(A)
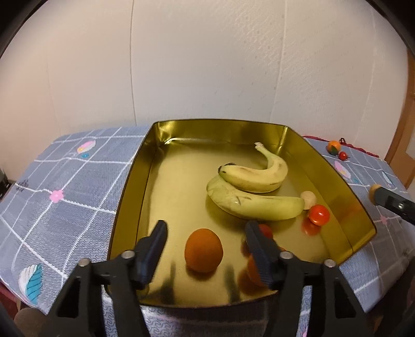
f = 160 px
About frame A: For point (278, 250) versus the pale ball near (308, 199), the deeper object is the pale ball near (308, 199).
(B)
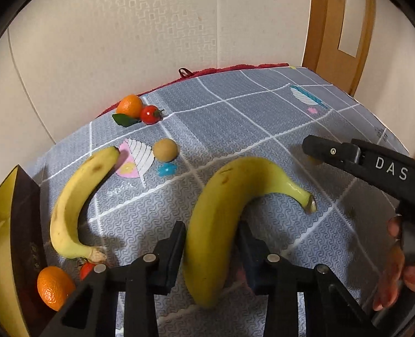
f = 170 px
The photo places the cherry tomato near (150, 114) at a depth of 21 centimeters.
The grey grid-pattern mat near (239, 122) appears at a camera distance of 22 centimeters.
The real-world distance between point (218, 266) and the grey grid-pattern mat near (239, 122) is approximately 18 centimeters.
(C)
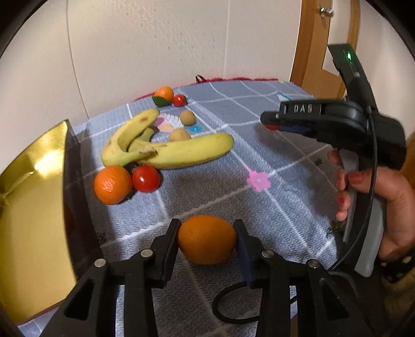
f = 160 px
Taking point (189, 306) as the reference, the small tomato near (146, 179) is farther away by 5 centimeters.
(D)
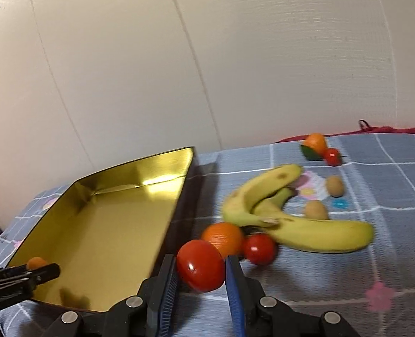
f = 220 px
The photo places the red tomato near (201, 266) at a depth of 11 centimeters.
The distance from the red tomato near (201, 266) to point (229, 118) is 37 centimeters.
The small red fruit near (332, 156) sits 28 centimeters from the camera.
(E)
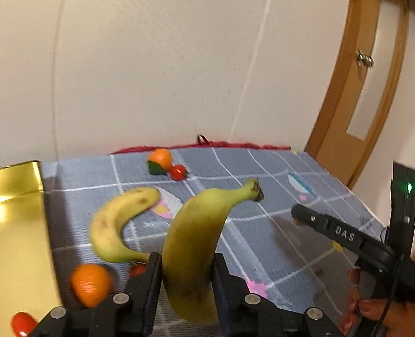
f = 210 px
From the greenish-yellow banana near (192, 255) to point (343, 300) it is 27 centimeters.
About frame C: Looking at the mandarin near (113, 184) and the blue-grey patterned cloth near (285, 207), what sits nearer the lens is the mandarin.
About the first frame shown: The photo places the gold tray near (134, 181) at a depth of 17 centimeters.
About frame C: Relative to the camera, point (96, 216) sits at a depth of 14 centimeters.
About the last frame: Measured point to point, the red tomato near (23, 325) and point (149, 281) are 13 centimeters apart.
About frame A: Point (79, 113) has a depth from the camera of 38 centimeters.
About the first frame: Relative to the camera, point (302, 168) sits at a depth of 26 centimeters.
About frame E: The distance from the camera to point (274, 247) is 27 centimeters.
